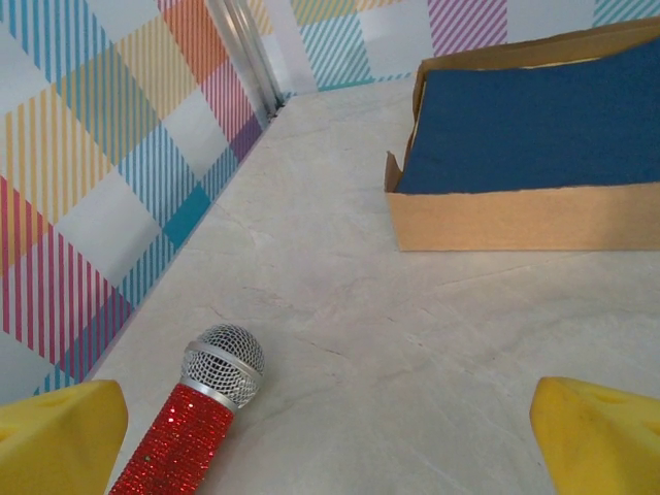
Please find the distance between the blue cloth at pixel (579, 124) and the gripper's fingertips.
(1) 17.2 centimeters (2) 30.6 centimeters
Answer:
2
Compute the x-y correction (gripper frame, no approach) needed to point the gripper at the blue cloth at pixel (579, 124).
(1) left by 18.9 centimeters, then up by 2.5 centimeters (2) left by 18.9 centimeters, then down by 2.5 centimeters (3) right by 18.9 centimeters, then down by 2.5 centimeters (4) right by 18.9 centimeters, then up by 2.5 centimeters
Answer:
4
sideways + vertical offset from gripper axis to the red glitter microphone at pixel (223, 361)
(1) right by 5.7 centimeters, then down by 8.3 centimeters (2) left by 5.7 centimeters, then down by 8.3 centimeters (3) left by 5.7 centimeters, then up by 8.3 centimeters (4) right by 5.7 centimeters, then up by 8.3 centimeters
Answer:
2
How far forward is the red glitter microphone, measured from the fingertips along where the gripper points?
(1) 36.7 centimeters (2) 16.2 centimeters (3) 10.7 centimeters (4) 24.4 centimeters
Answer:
3
